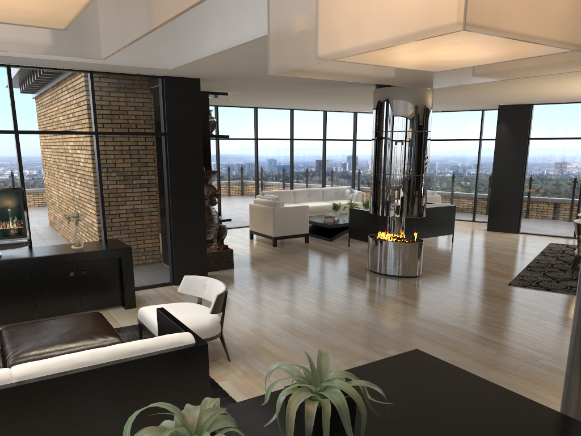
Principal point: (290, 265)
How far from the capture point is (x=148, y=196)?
6.58 metres

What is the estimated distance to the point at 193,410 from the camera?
1.21 metres

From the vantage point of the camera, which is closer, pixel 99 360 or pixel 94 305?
pixel 99 360

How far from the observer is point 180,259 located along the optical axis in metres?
6.89

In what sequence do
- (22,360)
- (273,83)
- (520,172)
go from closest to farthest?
(22,360)
(273,83)
(520,172)

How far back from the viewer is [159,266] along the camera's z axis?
6852mm

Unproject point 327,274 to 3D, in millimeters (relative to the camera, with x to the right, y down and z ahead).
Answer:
(560, 127, 7544)

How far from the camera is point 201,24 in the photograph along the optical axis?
4922 millimetres

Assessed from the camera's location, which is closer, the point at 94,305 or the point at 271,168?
the point at 94,305

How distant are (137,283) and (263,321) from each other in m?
2.16

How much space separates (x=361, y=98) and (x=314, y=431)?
8.80 meters

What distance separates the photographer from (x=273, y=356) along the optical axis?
460 centimetres

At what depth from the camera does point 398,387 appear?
1741 millimetres

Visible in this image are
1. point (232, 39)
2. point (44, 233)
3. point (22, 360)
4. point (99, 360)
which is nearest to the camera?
point (99, 360)

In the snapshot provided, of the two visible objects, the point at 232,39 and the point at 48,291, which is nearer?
the point at 232,39

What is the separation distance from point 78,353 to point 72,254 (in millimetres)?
3099

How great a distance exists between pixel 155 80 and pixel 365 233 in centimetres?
451

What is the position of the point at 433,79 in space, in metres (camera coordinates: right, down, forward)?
(0.40, -0.53, 1.41)

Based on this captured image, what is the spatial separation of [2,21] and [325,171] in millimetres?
12377

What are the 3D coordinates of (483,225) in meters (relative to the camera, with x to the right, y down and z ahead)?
(4.70, -0.98, 12.17)

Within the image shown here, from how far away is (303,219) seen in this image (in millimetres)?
9800

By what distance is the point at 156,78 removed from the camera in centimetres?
634

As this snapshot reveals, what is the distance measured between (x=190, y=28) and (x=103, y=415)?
4.06m
